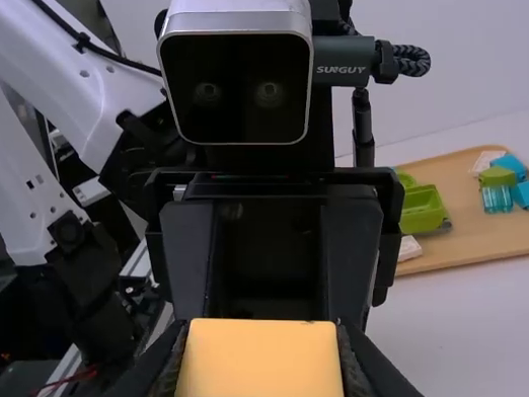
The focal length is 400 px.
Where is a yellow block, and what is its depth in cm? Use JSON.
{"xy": [255, 377], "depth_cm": 7.8}
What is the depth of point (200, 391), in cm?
7.6
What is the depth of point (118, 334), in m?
0.430
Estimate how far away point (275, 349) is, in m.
0.081
